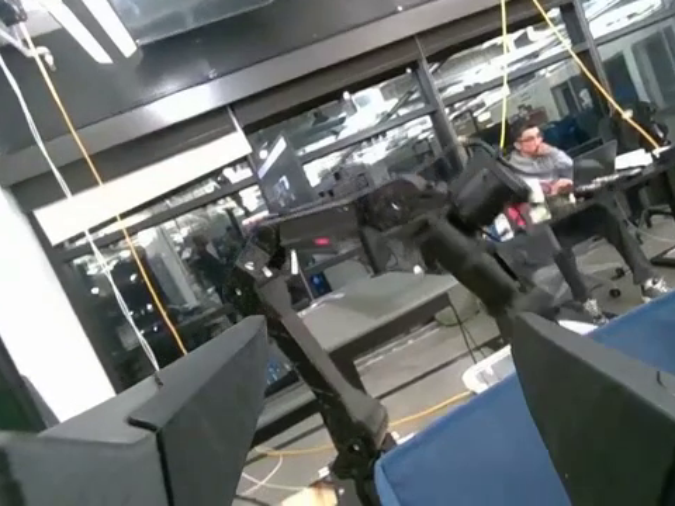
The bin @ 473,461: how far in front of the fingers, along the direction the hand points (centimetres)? 17.9 centimetres
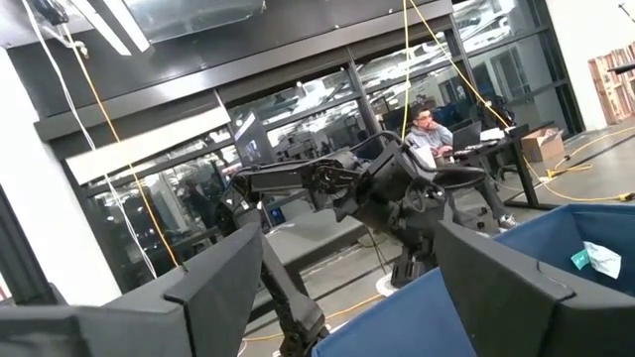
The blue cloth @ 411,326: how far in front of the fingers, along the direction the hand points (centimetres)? 19.2 centimetres
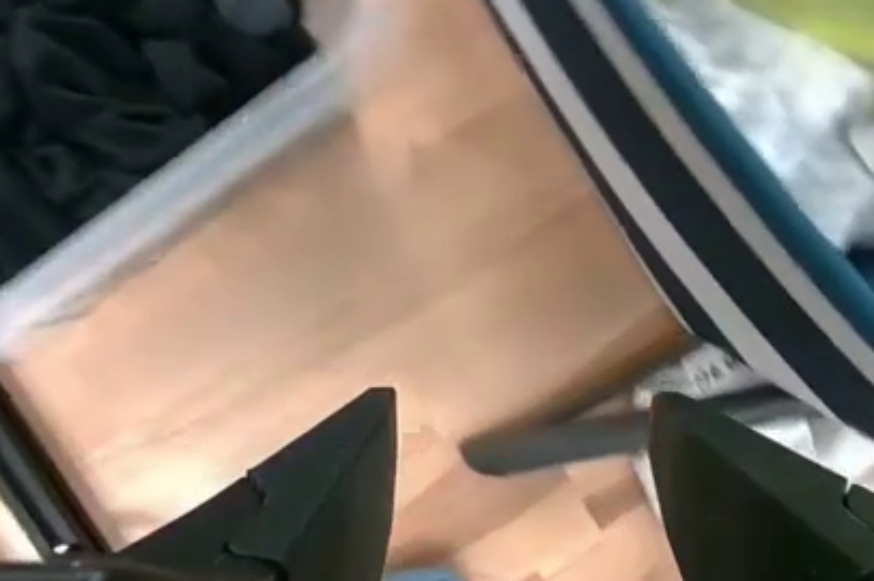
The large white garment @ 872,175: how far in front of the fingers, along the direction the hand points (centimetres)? 20.6 centimetres
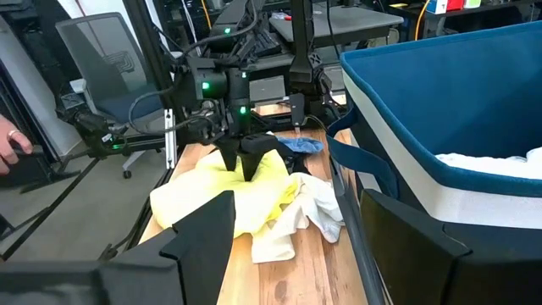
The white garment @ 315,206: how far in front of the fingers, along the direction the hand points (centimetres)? 28.8 centimetres
